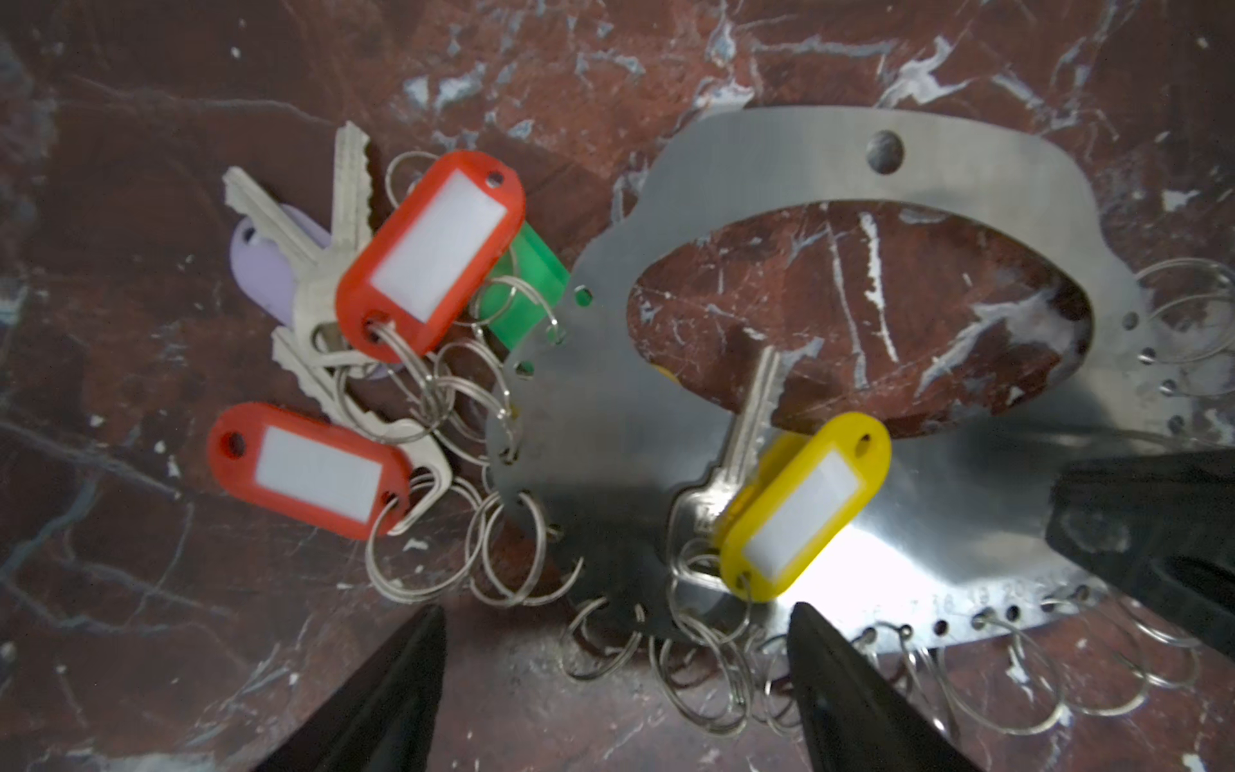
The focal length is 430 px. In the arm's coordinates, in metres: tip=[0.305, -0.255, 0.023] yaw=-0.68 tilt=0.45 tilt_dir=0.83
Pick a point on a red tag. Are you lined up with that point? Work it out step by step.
Red tag: at (293, 464)
Where the gripper would land: (610, 615)
Error right in the picture ≈ -0.074 m
Error up in the picture ≈ 0.034 m
Picture right, in the arm's axes = (cos(yaw), sin(yaw)) = (cos(-0.68), sin(-0.68)) = (0.778, -0.629)
Picture up, in the arm's axes = (-sin(yaw), cos(yaw)) = (0.629, 0.778)
Move = error right · picture right + error up · picture up = -0.074 · (0.778, -0.629) + 0.034 · (0.629, 0.778) = (-0.036, 0.073) m
Target = tip + move = (0.305, -0.255) + (-0.036, 0.073) = (0.269, -0.182) m
Length of the move = √((-0.036)² + 0.073²) = 0.081 m
Lined up (within 0.02 m)? 0.081 ≥ 0.02, so no
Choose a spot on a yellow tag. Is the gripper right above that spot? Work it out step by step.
Yellow tag: at (804, 496)
Where the gripper would land: (610, 615)
Error right in the picture ≈ 0.043 m
Error up in the picture ≈ 0.028 m
Picture right, in the arm's axes = (cos(yaw), sin(yaw)) = (cos(-0.68), sin(-0.68)) = (0.778, -0.629)
Picture up, in the arm's axes = (-sin(yaw), cos(yaw)) = (0.629, 0.778)
Move = error right · picture right + error up · picture up = 0.043 · (0.778, -0.629) + 0.028 · (0.629, 0.778) = (0.051, -0.005) m
Target = tip + move = (0.305, -0.255) + (0.051, -0.005) = (0.356, -0.260) m
Length of the move = √(0.051² + (-0.005)²) = 0.051 m
Lined up (within 0.02 m)? 0.051 ≥ 0.02, so no
